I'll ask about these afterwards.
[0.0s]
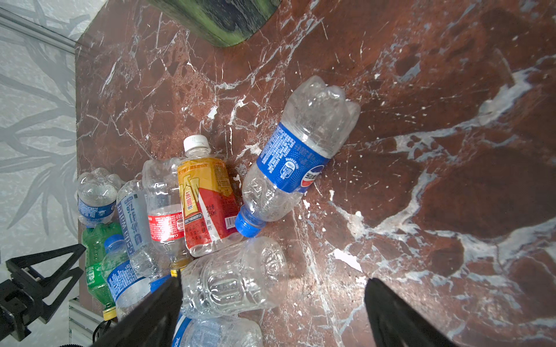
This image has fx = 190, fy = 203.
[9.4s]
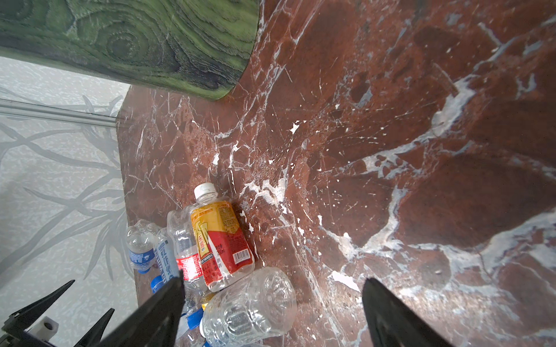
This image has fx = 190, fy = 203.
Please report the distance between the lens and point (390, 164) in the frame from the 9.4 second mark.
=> Roughly 6.5 inches
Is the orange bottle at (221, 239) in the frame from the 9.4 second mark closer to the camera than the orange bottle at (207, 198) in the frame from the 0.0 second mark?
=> No
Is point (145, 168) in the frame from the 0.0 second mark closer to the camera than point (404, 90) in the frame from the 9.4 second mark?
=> No
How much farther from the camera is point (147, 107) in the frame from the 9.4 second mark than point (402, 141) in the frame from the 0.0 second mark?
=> 13.8 inches
